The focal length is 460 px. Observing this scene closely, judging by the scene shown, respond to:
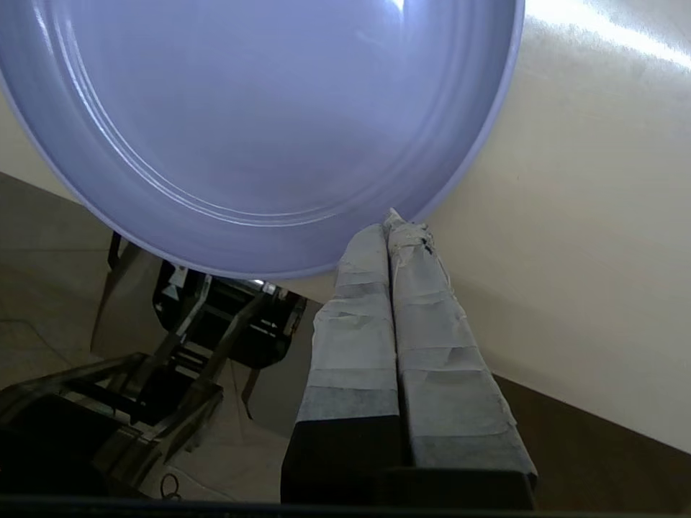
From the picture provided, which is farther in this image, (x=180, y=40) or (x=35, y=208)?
(x=35, y=208)

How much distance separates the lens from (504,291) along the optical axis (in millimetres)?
204

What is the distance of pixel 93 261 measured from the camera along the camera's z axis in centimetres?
130.7

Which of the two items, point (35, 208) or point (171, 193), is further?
point (35, 208)

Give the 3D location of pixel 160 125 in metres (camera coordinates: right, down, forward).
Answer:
(-0.079, -0.057, 0.199)

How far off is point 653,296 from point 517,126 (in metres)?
0.093

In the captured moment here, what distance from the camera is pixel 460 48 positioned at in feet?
0.555

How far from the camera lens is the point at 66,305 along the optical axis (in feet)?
4.503

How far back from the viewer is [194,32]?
185 millimetres

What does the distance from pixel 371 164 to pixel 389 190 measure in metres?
0.013

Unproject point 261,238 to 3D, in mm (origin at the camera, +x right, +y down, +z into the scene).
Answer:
(-37, -9, 204)

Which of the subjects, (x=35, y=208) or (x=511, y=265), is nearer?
(x=511, y=265)

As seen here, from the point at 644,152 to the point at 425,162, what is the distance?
0.083m

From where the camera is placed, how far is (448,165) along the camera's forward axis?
0.172 meters

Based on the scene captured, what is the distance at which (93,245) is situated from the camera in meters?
1.290

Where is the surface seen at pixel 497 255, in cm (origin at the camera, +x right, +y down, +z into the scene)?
(6.5, -0.1, 19.9)

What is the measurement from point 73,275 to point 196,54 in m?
1.356

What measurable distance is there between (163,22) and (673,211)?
0.215 meters

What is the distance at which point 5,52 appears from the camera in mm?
179

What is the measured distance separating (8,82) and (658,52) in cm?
24.1

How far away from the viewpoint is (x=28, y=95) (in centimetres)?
18.6
